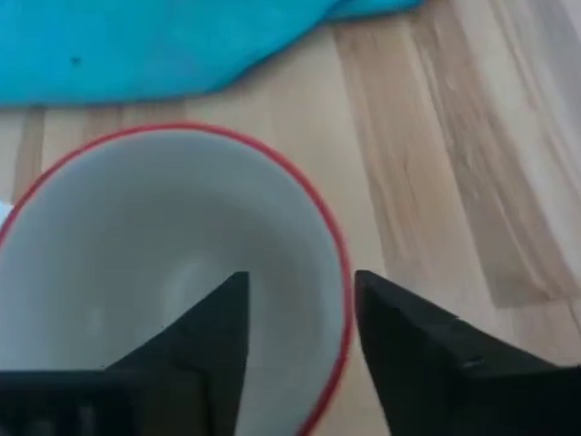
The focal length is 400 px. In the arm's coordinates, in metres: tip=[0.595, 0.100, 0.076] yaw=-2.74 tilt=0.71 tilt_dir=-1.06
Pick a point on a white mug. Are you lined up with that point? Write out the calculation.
White mug: pixel (172, 207)
Going straight down, the gripper lands at: (302, 317)
Gap right in the image ≈ -0.038 m
Gap up in the image ≈ 0.025 m
Image right, in the arm's axes = (cos(yaw), sin(yaw)) = (cos(-2.74), sin(-2.74)) = (-0.920, -0.391)
Image up, in the arm's axes = (-sin(yaw), cos(yaw)) = (0.391, -0.920)
Move = gap right * image right + gap up * image up = -0.038 * (-0.920, -0.391) + 0.025 * (0.391, -0.920) = (0.045, -0.008) m
New position = tip + move = (0.595, 0.100) + (0.045, -0.008) = (0.640, 0.092) m
Distance to move = sqrt(0.045^2 + (-0.008)^2) = 0.046 m
Lined up (within 0.02 m)? 0.046 >= 0.02, so no
